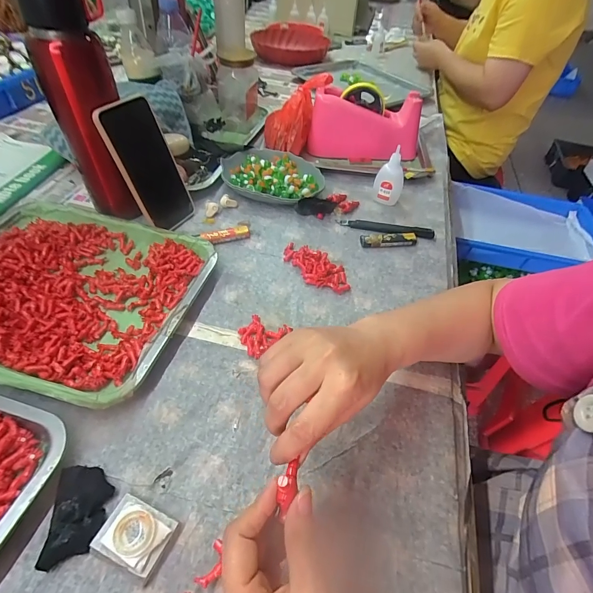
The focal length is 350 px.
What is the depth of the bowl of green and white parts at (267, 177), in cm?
57.2
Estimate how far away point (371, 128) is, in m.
0.611
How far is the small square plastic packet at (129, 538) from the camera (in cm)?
26.2
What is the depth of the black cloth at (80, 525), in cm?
27.1
